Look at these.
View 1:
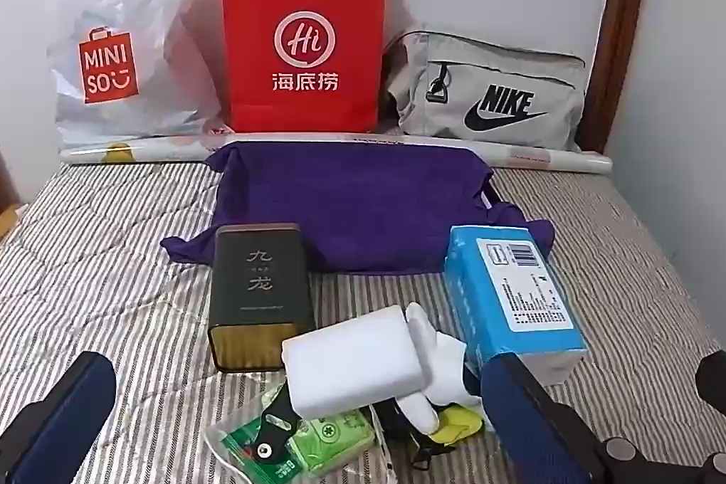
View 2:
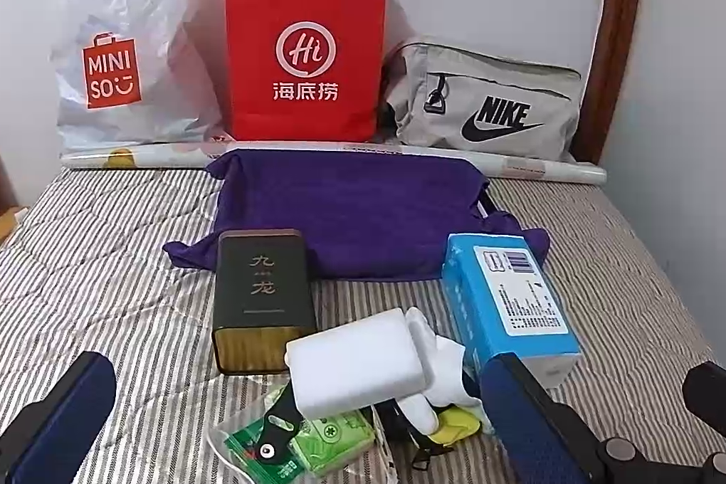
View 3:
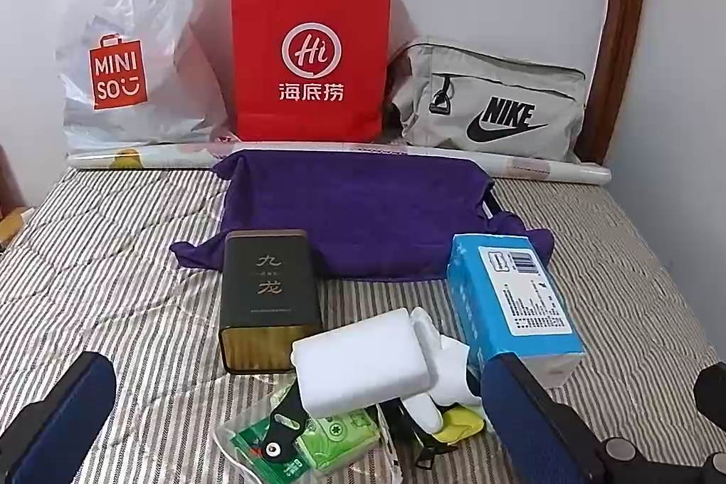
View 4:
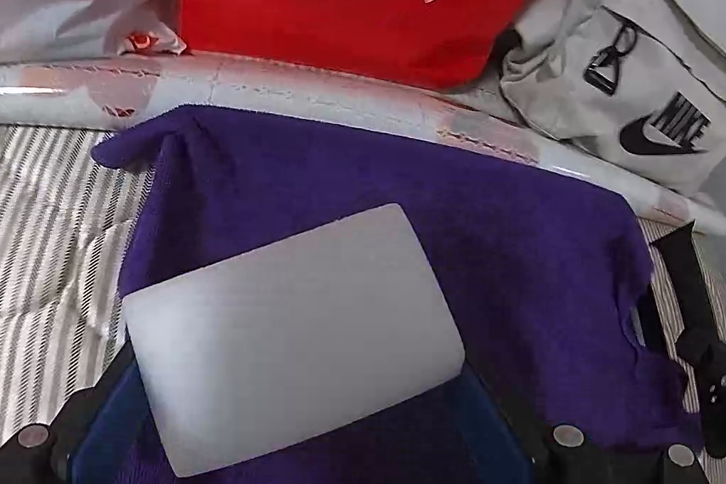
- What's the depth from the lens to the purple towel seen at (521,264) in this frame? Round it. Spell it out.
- Ten inches.
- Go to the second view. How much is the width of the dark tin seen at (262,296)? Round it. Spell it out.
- Three inches.
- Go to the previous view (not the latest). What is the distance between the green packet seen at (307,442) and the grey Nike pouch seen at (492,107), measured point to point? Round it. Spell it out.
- Twenty-two inches.
